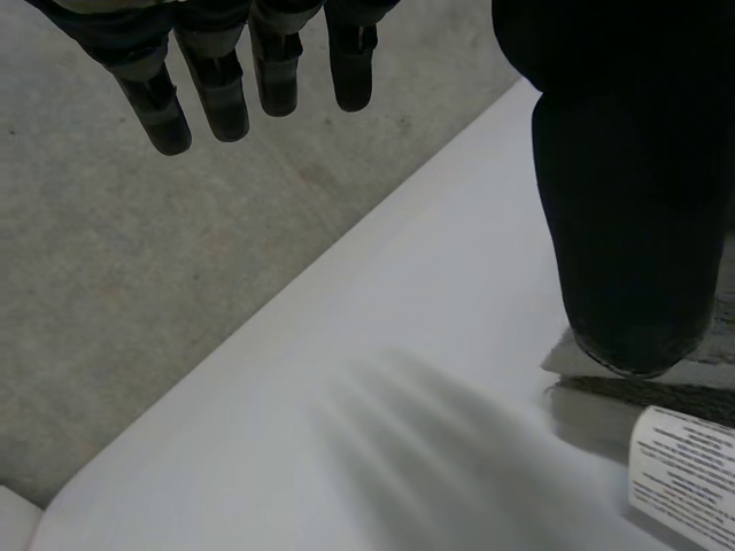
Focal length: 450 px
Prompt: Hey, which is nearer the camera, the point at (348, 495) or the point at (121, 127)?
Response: point at (348, 495)

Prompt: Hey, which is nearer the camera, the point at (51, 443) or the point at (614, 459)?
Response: point at (614, 459)

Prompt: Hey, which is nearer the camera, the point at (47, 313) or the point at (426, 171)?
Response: point at (47, 313)

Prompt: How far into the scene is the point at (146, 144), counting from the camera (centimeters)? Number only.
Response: 60.3

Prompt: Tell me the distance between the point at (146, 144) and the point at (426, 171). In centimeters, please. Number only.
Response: 41.4

